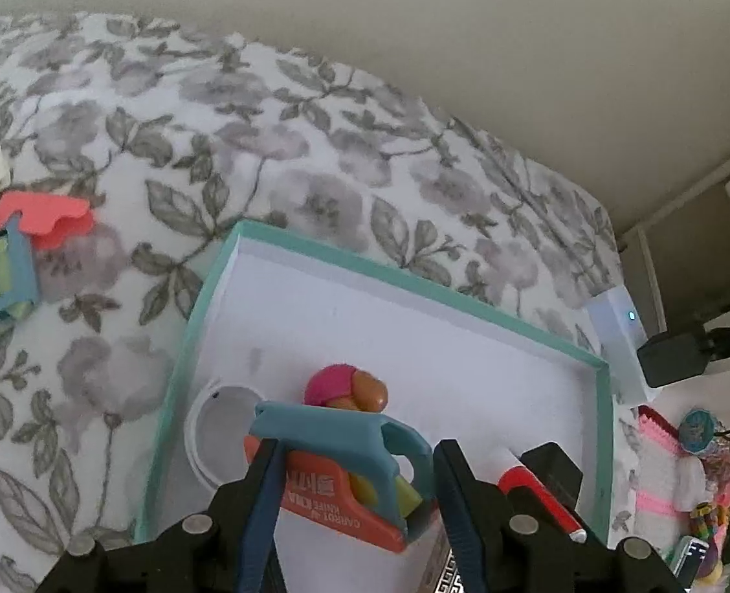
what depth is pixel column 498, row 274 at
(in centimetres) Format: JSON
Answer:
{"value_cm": 30}
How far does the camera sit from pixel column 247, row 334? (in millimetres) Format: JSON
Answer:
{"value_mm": 208}
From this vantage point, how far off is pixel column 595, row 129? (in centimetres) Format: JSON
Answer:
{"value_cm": 40}
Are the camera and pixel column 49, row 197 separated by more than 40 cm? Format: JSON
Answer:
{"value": false}
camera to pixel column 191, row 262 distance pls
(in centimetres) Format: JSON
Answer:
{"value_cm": 22}
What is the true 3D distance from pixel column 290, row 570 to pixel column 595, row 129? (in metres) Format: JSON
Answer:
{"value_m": 0.53}
